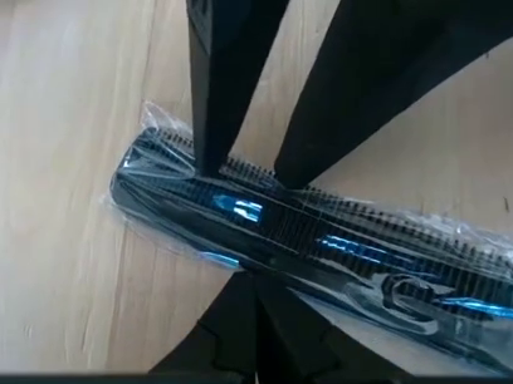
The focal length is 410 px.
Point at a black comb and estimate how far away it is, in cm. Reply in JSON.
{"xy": [477, 303], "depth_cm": 10.7}
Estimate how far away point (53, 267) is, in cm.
11.2
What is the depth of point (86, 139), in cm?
11.9
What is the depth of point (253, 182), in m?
0.116
